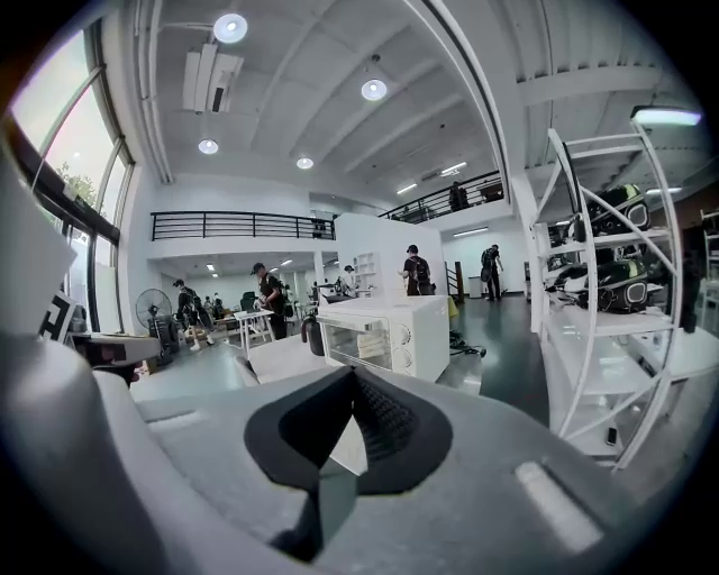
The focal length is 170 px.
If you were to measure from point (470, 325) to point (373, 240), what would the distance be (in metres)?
3.300

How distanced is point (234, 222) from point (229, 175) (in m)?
1.602

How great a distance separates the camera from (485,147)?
13.359ft

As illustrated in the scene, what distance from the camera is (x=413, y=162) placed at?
17.800 feet

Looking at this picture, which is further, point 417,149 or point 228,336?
point 417,149

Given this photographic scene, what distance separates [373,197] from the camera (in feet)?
23.284

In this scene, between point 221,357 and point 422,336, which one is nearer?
point 422,336

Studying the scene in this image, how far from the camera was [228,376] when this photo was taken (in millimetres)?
1781

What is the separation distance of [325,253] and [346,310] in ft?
18.995

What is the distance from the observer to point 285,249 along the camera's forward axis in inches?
202.47

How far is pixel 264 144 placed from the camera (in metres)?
4.127

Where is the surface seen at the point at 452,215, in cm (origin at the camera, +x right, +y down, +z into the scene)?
(280.3, -196.6, 435.6)

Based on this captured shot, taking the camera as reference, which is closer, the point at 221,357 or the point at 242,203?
the point at 221,357

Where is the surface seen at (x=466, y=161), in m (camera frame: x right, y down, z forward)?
(4.179, -4.577, 4.896)

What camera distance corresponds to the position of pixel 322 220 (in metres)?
6.098

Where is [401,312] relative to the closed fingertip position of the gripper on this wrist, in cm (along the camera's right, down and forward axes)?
(11.4, 1.8, 27.8)

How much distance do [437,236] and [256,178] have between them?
5720 millimetres

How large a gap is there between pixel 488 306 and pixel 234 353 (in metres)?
5.912

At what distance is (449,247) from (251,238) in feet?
20.357

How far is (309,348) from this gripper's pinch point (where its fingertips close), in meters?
0.910

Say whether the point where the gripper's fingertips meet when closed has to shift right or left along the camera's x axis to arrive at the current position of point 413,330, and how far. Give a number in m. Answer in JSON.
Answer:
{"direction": "right", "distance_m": 0.138}

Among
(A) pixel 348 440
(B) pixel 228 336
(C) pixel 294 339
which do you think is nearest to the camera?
(A) pixel 348 440

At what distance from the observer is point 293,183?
5307 mm

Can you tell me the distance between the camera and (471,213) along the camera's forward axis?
400.0cm

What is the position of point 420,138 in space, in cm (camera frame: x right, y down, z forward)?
(210.9, -467.7, 432.7)

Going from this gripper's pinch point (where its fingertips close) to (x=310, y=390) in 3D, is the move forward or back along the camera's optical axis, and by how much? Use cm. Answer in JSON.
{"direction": "back", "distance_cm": 3.2}

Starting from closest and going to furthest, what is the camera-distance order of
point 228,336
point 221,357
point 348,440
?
point 348,440 → point 221,357 → point 228,336
